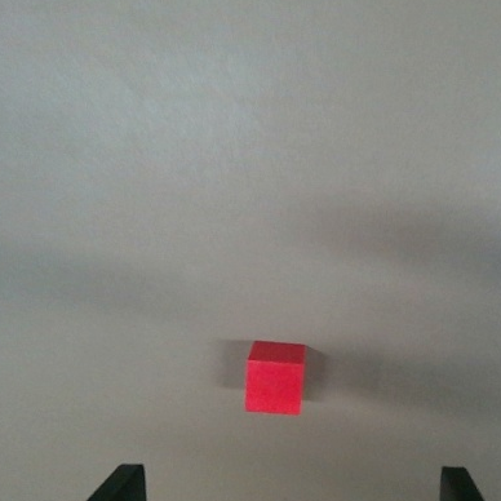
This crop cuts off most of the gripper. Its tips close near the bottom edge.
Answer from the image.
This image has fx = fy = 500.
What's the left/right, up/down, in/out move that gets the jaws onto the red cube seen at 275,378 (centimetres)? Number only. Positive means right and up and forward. [-1.9, 1.0, 13.0]
